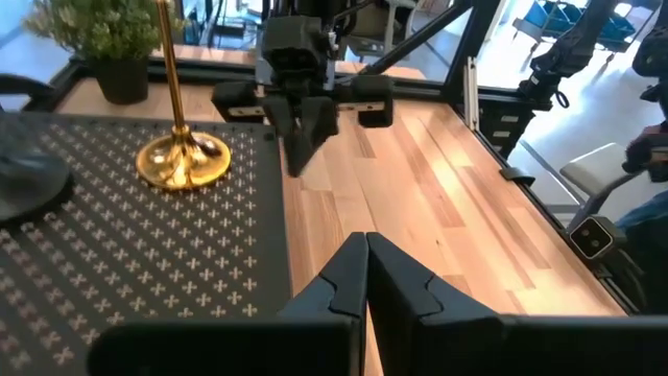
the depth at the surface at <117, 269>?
7.8 in
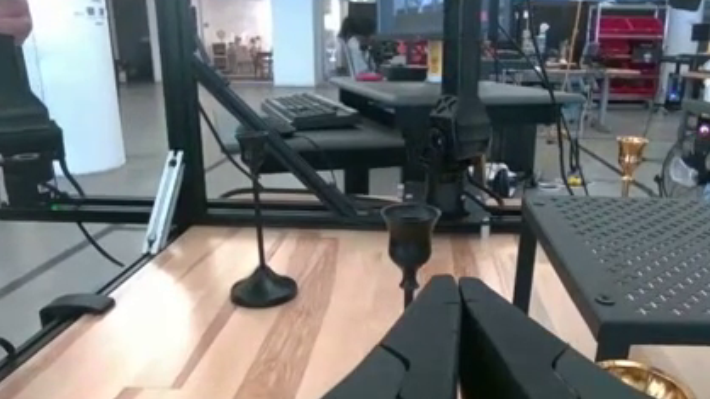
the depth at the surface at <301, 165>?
29.4 in
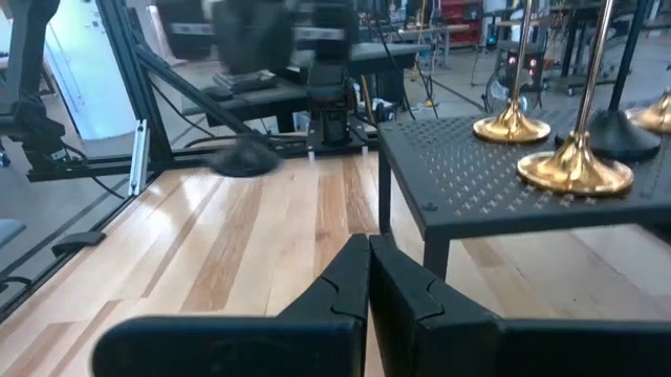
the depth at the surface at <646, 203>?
7.5 in
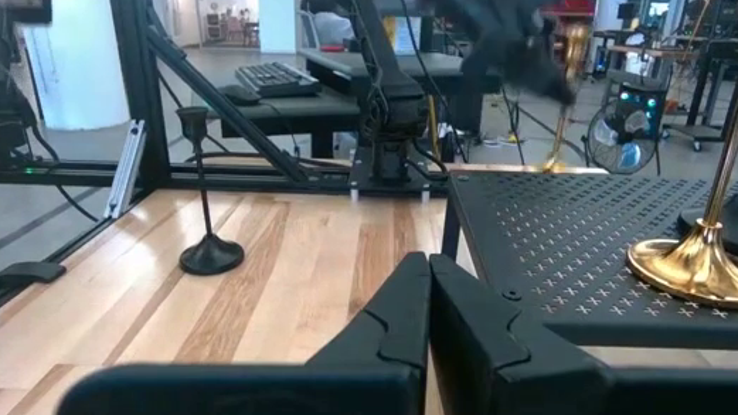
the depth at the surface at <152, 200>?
25.6 in
